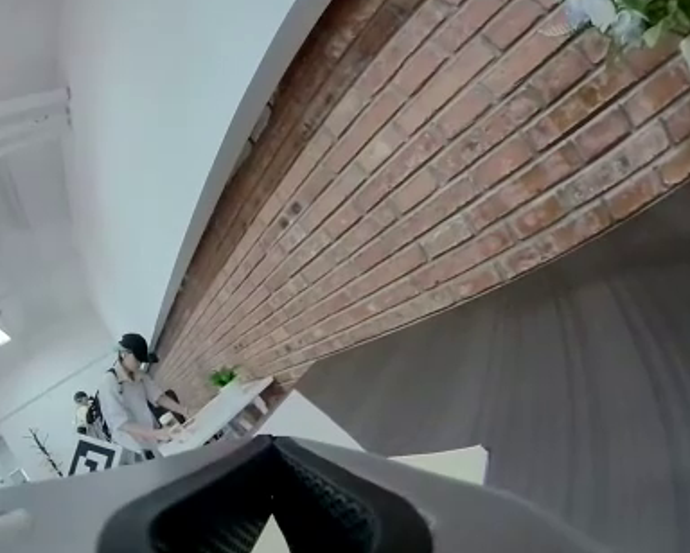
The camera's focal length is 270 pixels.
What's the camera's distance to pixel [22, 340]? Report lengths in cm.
219.8

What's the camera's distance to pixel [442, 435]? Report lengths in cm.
30.3

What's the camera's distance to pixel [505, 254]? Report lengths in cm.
54.7

